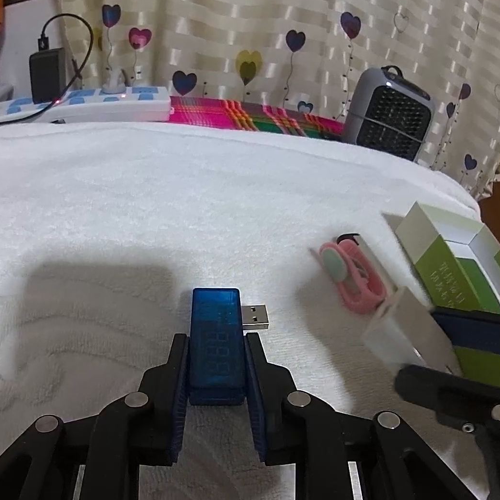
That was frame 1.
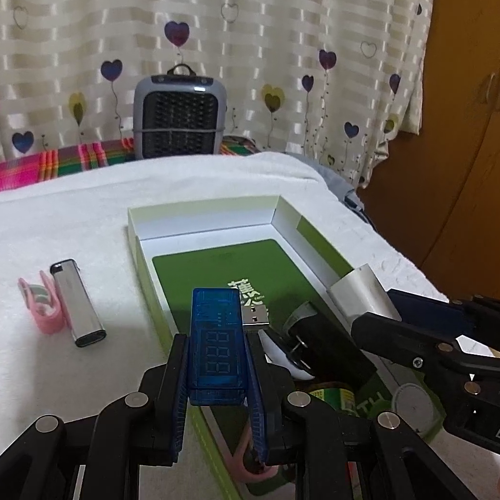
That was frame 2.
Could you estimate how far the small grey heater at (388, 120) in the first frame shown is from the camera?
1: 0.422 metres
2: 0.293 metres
2

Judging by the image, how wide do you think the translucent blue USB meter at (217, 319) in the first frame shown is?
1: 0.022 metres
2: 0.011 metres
1

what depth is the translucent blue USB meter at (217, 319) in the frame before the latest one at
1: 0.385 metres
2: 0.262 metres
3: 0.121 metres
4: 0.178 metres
3

